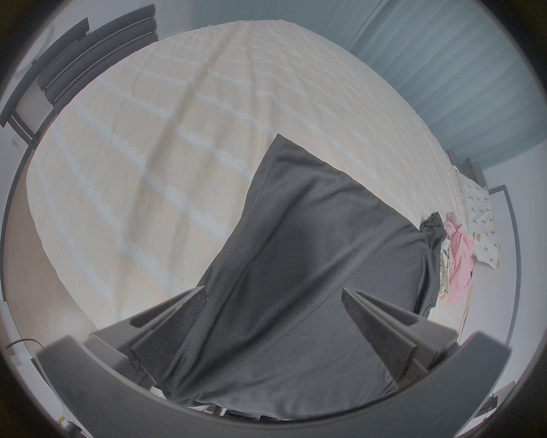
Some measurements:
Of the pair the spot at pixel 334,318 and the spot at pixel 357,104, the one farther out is the spot at pixel 357,104.
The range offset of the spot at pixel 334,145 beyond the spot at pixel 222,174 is 6 cm.
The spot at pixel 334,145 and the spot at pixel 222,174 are 19 cm apart.
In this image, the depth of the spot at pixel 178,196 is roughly 15 cm.
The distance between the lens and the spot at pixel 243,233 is 15 cm.
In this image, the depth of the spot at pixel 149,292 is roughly 12 cm.
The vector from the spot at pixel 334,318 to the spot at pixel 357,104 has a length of 49 cm.
